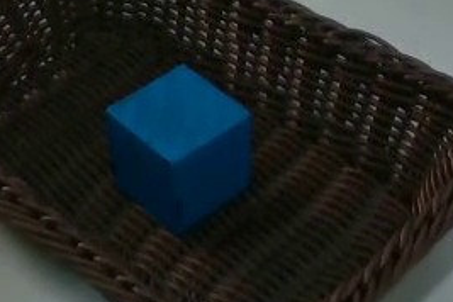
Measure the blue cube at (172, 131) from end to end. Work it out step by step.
True size ≈ 6.8 cm
Endpoints: (144, 87), (220, 207)
Apparent size = √((220 - 144)² + (207 - 87)²) = 142 px
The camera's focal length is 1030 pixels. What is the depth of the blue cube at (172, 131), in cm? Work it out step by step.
Depth = focal length × true size / apparent size = 1030 × 6.8 / 142 = 49.3 cm
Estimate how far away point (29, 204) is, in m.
0.447
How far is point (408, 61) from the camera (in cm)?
49.2
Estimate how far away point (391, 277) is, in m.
0.417
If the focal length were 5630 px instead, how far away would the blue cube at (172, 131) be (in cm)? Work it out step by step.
Depth = focal length × true size / apparent size = 5630 × 6.8 / 142 = 269.6 cm
